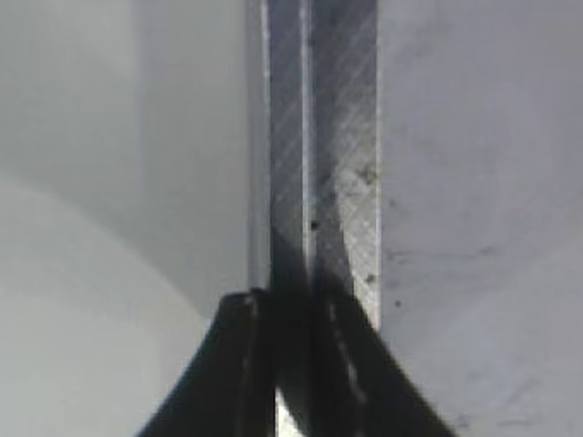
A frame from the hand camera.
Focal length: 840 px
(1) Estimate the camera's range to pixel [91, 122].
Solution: 4.8 inches
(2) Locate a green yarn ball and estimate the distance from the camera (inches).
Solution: I'd need a view that shows the green yarn ball, and this one doesn't.
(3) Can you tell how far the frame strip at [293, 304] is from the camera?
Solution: 5.0 inches
